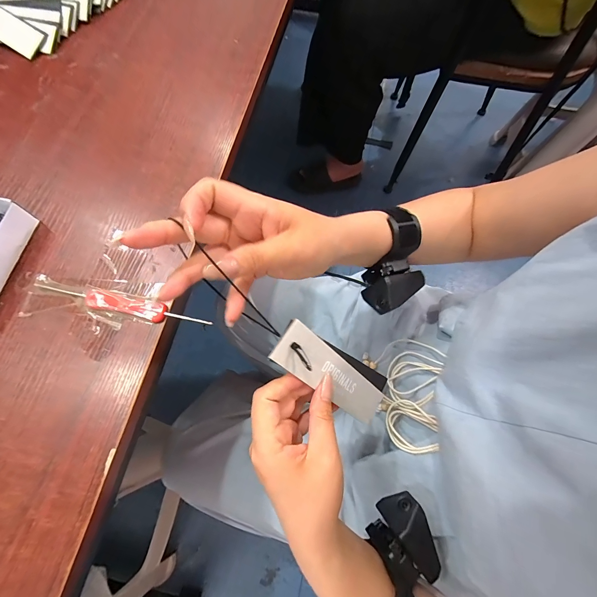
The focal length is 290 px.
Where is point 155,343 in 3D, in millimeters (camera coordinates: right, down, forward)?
(-113, 35, 230)

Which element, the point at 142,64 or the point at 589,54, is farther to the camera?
the point at 589,54

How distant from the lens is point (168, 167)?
0.286 m

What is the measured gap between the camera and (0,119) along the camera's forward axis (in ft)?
1.020

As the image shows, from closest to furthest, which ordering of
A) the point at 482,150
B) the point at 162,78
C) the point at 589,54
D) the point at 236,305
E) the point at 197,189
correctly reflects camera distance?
the point at 197,189, the point at 236,305, the point at 162,78, the point at 589,54, the point at 482,150

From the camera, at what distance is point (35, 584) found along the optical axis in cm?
17.9

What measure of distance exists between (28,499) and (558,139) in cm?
133.6

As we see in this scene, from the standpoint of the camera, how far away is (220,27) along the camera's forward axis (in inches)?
14.23

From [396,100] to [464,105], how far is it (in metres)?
0.289

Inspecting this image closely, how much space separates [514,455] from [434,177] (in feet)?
3.952

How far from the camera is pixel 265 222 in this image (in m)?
0.191

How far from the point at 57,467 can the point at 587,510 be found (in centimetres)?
32.0

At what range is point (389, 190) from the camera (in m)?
1.158

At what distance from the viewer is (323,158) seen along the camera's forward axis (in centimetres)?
108.0

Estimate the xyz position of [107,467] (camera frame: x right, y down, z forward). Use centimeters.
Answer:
(-13.1, 11.6, 20.1)

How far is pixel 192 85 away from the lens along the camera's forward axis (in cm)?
33.0

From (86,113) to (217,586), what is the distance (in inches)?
41.70

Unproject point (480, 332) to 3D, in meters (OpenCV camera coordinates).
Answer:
(0.139, 0.026, 0.224)

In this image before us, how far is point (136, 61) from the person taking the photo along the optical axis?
1.121ft

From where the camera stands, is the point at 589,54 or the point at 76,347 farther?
the point at 589,54

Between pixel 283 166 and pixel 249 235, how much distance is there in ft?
3.263

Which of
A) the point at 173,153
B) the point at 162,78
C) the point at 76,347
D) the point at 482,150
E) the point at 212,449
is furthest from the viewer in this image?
the point at 482,150

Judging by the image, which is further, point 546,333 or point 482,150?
point 482,150
